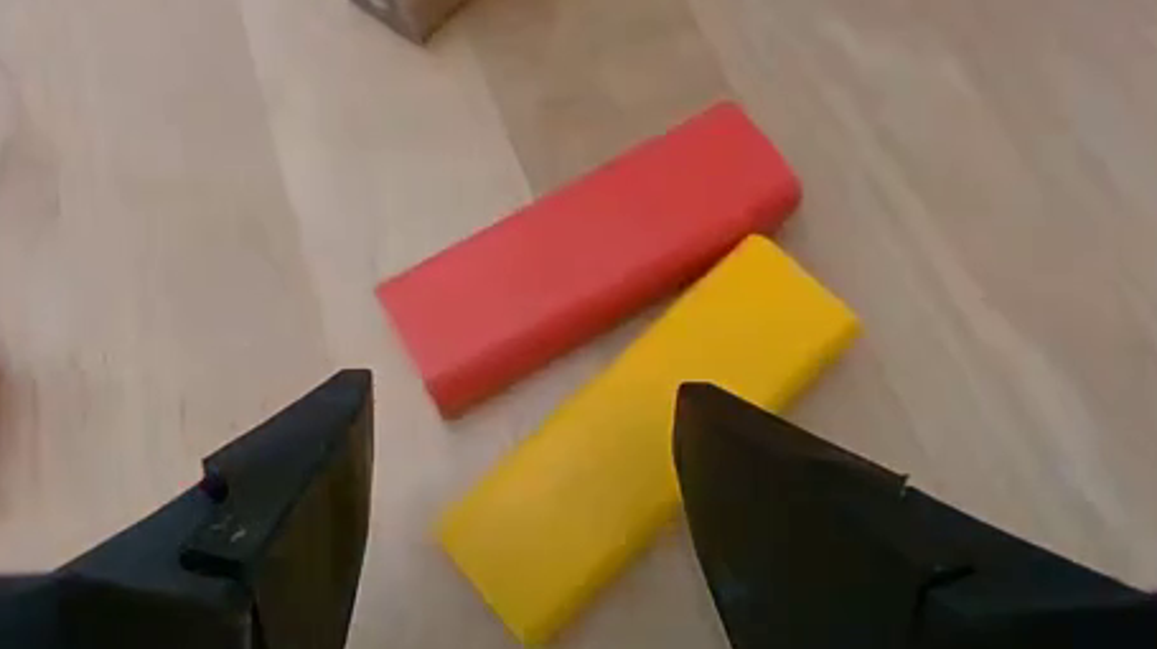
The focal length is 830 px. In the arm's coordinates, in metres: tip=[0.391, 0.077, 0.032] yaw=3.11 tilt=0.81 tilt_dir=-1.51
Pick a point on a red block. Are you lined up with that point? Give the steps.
Red block: at (588, 253)
Spot straight below the gripper: (548, 456)
Gap right in the image ≈ 0.008 m
Gap up in the image ≈ 0.034 m
Image right, in the arm's axes = (cos(yaw), sin(yaw)) = (cos(3.11), sin(3.11)) = (-1.000, 0.032)
Image up, in the arm's axes = (-sin(yaw), cos(yaw)) = (-0.032, -1.000)
Move = gap right · image right + gap up · image up = 0.008 · (-1.000, 0.032) + 0.034 · (-0.032, -1.000) = (-0.009, -0.034) m
Goal = tip + move = (0.391, 0.077) + (-0.009, -0.034) = (0.382, 0.043) m
Length of the move = √((-0.009)² + (-0.034)²) = 0.035 m
Lined up (within 0.02 m)? 0.035 ≥ 0.02, so no
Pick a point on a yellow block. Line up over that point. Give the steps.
Yellow block: at (649, 436)
Spot straight below the gripper: (548, 456)
Gap right in the image ≈ 0.015 m
Gap up in the image ≈ 0.002 m
Image right, in the arm's axes = (cos(yaw), sin(yaw)) = (cos(3.11), sin(3.11)) = (-1.000, 0.032)
Image up, in the arm's axes = (-sin(yaw), cos(yaw)) = (-0.032, -1.000)
Move = gap right · image right + gap up · image up = 0.015 · (-1.000, 0.032) + 0.002 · (-0.032, -1.000) = (-0.015, -0.002) m
Goal = tip + move = (0.391, 0.077) + (-0.015, -0.002) = (0.376, 0.075) m
Length of the move = √((-0.015)² + (-0.002)²) = 0.015 m
Already lined up (within 0.02 m)? 0.015 < 0.02, so yes
